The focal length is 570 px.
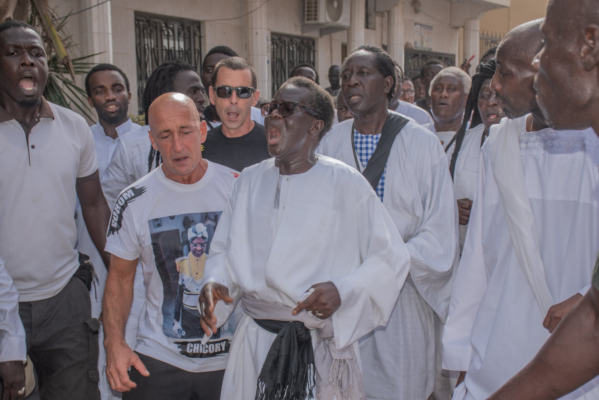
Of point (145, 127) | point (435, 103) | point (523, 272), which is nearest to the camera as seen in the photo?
point (523, 272)

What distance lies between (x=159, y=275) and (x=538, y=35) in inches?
82.5

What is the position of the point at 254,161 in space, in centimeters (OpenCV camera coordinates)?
(-31, -26, 384)

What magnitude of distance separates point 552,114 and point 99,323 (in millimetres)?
3022

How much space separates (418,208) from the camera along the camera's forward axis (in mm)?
3596

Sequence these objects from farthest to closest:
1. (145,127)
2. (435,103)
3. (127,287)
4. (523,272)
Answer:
(435,103) → (145,127) → (127,287) → (523,272)

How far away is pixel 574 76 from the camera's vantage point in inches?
55.6

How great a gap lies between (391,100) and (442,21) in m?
15.6

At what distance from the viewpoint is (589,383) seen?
211cm

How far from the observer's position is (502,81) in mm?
2525

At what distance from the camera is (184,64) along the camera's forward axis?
16.0ft

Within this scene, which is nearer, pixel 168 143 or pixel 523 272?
pixel 523 272

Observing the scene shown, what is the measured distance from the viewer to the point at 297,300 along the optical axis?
2482 mm

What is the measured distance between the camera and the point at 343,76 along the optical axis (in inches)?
155

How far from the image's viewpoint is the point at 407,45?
672 inches

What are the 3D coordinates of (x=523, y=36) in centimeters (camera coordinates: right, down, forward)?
(97, -71, 248)

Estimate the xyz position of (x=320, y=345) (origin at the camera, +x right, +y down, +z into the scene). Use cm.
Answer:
(10, 68, 264)

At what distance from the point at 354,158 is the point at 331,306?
1707mm

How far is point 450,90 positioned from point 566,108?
3785 millimetres

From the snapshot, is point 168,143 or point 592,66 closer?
point 592,66

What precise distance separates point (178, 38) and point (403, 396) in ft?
30.8

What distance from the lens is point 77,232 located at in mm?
4324

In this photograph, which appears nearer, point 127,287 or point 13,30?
point 127,287
